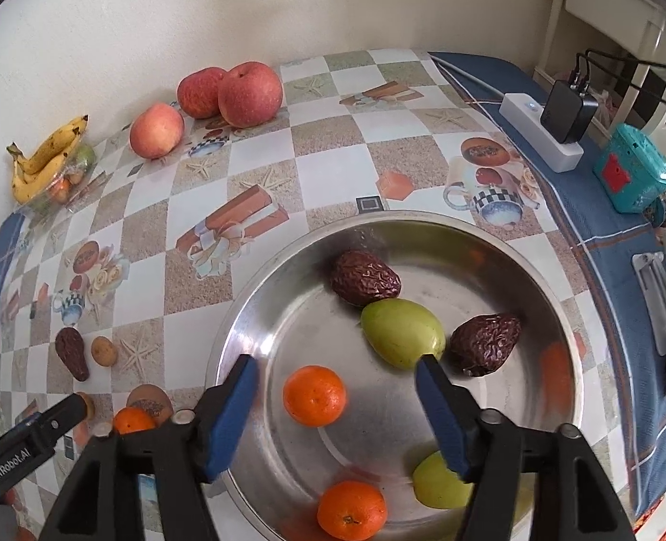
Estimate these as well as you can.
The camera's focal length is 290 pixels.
Q: Which of the two, pixel (311,86) or pixel (423,157), is further from the camera?
A: pixel (311,86)
Q: what's the real distance pixel (311,86) to pixel (565,284)
Report lengths in inches. Digits only.
A: 14.7
Q: What is the true 3D distance from pixel (486,444) to pixel (461,352)? Report lengths in inches. Digits only.
A: 3.9
Q: How much distance separates the camera from pixel (461,352)? Report lengths in inches. Digits only.
A: 6.0
Q: How far apart are pixel (168,305) and pixel (423,157) in real space, point to point? Report lengths in inches. Digits only.
A: 10.2
